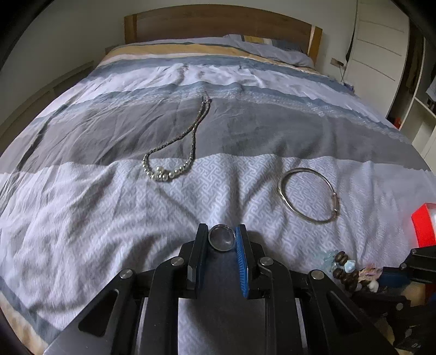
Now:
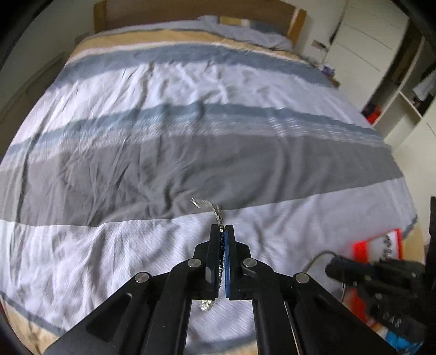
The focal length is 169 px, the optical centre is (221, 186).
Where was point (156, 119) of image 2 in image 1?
[195, 88]
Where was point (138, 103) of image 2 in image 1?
[175, 81]
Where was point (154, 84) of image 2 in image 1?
[190, 73]
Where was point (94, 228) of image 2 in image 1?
[103, 167]
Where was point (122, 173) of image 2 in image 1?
[155, 119]
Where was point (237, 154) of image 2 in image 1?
[284, 117]
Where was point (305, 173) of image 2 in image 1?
[353, 143]
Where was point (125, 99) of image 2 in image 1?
[161, 80]
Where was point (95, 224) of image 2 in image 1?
[106, 162]
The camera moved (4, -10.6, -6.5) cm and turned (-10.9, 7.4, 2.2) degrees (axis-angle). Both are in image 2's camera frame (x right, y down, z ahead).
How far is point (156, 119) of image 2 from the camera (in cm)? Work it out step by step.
Match in image 1: (195, 88)
Lens distortion: too large to triangulate
Depth by eye ~ 31.0 cm
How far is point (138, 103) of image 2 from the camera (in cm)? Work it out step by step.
Match in image 1: (175, 81)
Lens distortion: too large to triangulate
Depth by eye ~ 33.4 cm
